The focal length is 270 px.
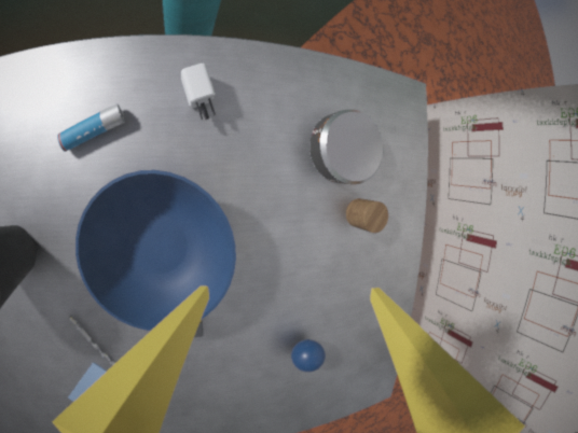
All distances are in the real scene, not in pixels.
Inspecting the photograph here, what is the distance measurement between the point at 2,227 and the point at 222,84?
27.6 centimetres

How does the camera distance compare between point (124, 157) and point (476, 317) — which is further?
point (476, 317)

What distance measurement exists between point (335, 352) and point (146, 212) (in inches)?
12.55

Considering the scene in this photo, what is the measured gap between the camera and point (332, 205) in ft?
1.066

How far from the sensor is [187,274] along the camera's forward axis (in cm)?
26.7

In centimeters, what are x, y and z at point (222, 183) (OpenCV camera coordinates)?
(-6.8, -3.4, 27.4)

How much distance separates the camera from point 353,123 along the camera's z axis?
27.9cm

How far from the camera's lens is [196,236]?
266 millimetres

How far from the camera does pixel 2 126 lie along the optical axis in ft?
0.550

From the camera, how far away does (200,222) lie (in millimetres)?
258

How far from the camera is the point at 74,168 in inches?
8.43

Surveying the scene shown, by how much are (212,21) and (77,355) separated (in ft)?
1.694

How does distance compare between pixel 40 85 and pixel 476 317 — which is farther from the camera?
pixel 476 317

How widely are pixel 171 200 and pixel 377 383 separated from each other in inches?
18.20

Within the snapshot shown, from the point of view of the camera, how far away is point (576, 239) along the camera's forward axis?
0.783ft

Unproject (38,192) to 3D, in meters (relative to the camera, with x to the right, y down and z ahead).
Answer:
(-0.263, -0.024, 0.200)

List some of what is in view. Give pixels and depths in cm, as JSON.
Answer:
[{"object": "cylinder", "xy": [367, 214], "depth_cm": 29.8}, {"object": "ball", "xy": [307, 355], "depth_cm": 30.3}, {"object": "cup", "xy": [4, 260], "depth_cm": 14.0}, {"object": "bowl", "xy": [153, 247], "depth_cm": 25.4}, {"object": "can", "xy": [346, 147], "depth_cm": 28.0}, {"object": "plug", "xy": [198, 88], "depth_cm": 22.0}]

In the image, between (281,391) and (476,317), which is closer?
(281,391)
